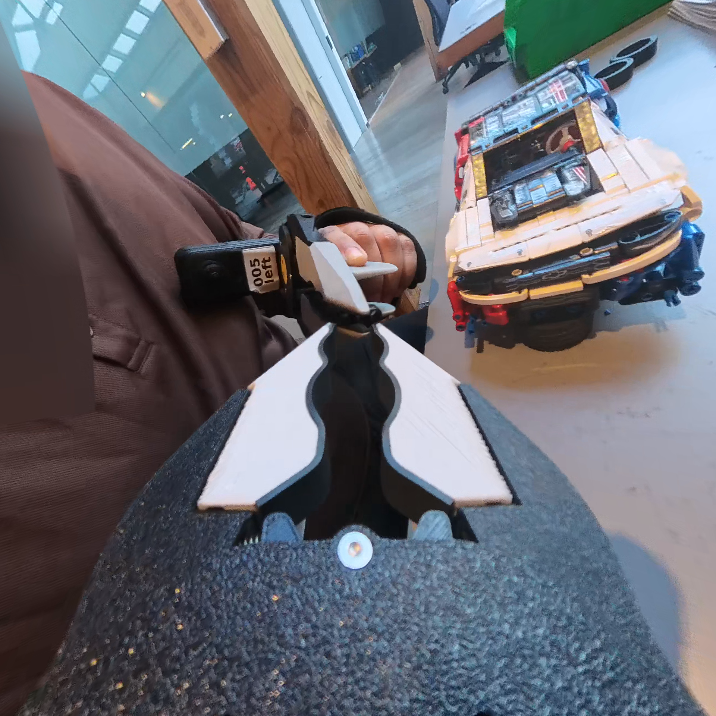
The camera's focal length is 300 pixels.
depth at the spot at 241,433:
7.9 cm
3D distance between the spot at 241,433 and the spot at 415,251:
22.4 cm
estimated depth of the spot at 46,596:
14.6 cm
closest to lens, the spot at 415,251 or the spot at 420,471:
the spot at 420,471
distance from camera to the spot at 246,445:
7.5 cm
nearer the camera, the spot at 175,479 or the spot at 613,59:
the spot at 175,479
line length the spot at 175,479 to the spot at 613,59:
60.7 cm
